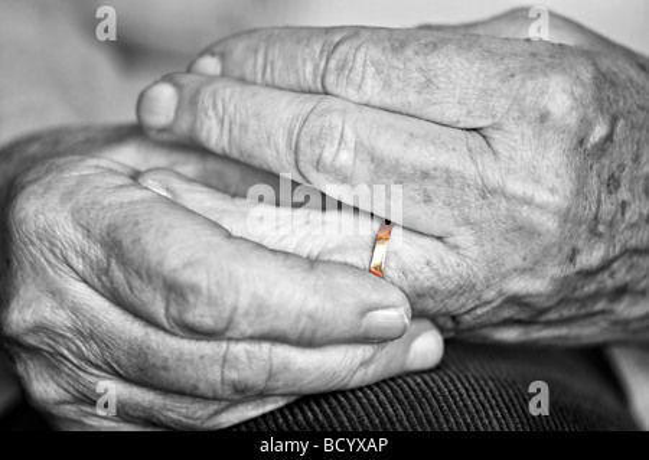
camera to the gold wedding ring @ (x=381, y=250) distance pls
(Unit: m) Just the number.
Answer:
0.269
